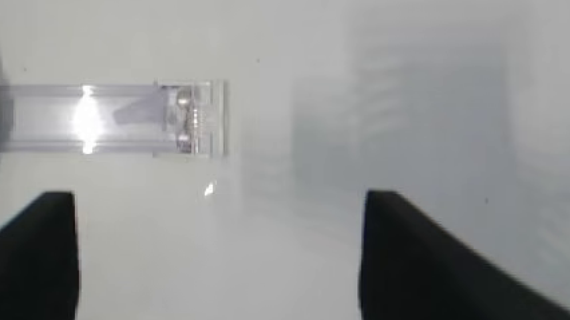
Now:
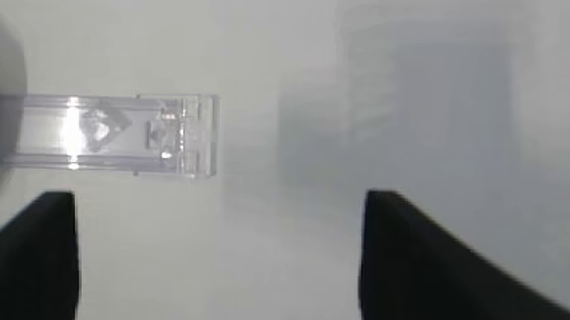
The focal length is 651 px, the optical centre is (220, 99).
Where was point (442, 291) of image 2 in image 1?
on the gripper
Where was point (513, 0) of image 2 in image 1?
out of view
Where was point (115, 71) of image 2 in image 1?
out of view
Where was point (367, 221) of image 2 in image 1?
on the gripper
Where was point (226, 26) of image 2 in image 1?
out of view
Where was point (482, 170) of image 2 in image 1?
out of view
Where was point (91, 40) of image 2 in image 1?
out of view
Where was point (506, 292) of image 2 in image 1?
on the gripper
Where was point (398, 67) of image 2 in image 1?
out of view
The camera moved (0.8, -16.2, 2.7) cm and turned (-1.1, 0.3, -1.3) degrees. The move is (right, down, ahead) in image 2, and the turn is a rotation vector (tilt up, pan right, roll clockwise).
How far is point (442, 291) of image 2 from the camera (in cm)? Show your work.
In image 1: it moves with the camera, so can't triangulate
Estimated depth ≈ 8.5 cm
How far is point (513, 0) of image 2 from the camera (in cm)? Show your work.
In image 1: out of view, so can't triangulate
Estimated depth ≈ 29.7 cm
